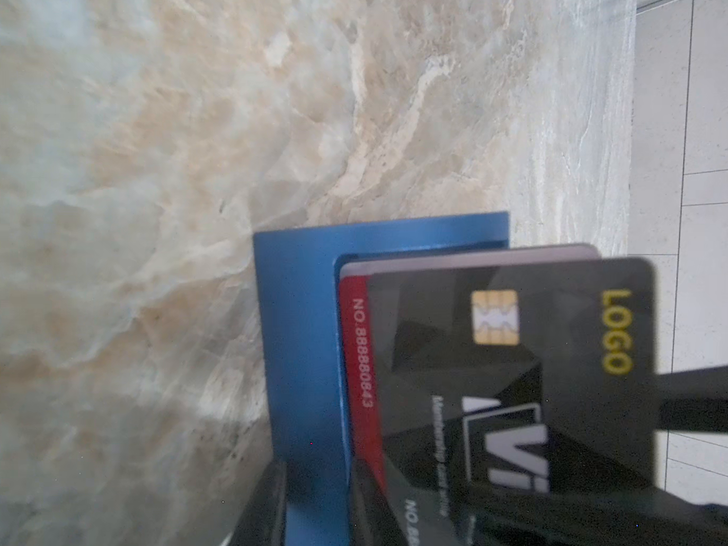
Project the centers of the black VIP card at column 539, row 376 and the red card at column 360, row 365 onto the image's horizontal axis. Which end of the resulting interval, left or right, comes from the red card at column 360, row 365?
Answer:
left
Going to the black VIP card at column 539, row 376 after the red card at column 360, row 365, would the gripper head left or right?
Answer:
right
